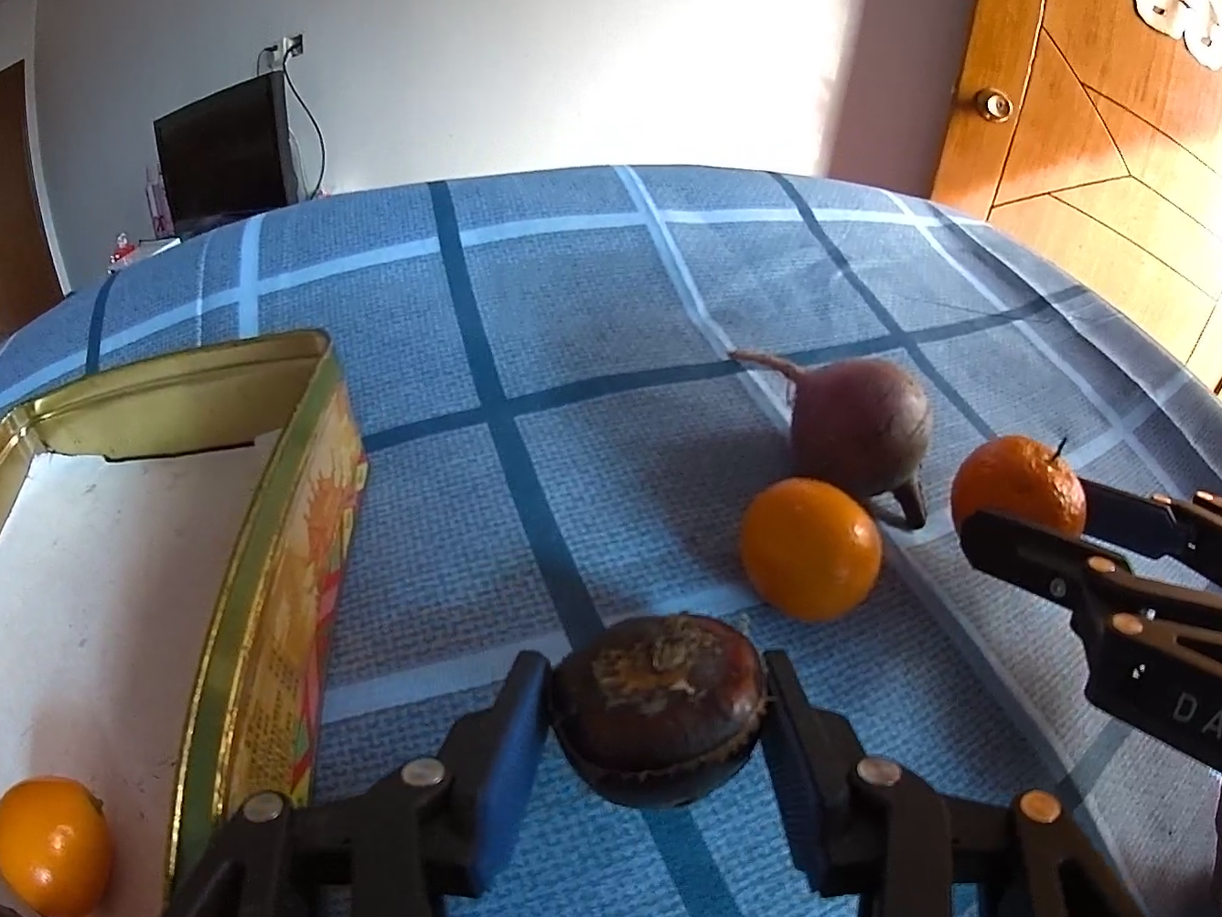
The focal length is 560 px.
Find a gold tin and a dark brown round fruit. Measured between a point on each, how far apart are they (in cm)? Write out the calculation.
Gold tin: pixel (248, 738), depth: about 7.9 cm
Dark brown round fruit: pixel (659, 706), depth: about 9.2 cm
Gap across the image: about 7.7 cm
Depth gap = 9.2 - 7.9 = 1.3 cm
Straight-line distance = sqrt(gap across the image^2 + depth gap^2) = sqrt(7.7^2 + 1.3^2) = 7.8 cm
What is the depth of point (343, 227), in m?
0.219
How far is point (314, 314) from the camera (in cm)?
20.6
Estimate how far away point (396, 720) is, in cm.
12.3
